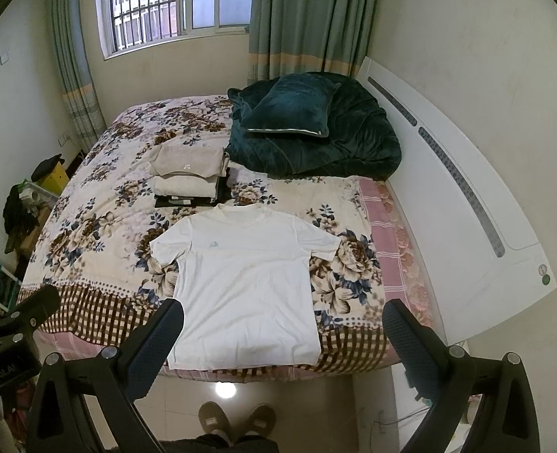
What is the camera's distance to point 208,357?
63.6 centimetres

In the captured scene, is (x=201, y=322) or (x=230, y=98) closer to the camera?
(x=201, y=322)

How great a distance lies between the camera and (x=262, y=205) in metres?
1.02

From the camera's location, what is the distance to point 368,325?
0.75 metres

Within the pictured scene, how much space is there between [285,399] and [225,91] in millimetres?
2321

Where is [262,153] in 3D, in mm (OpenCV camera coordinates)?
(-74, -345, 1089)

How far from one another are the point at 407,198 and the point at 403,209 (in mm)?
61

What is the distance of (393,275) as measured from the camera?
892 millimetres

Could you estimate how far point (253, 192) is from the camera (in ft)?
3.50

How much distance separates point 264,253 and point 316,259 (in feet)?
0.66

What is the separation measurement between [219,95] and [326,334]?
73.01 inches

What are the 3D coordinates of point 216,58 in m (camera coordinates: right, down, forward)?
(-0.533, -1.427, 1.613)

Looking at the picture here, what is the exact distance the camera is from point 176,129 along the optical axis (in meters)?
1.37

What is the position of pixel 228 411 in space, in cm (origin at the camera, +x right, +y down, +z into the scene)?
(-24.7, 89.6, 88.4)

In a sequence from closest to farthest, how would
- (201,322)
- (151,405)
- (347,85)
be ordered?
(201,322) < (151,405) < (347,85)

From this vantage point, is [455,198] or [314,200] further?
[314,200]

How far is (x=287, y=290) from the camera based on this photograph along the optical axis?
795 mm

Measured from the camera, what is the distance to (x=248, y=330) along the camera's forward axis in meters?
0.69

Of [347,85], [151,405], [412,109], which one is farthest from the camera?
[347,85]

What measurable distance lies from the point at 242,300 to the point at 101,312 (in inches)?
21.52

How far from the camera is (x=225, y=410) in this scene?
0.89 meters

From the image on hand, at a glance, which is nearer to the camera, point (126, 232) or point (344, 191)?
point (126, 232)

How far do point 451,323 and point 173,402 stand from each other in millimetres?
1332
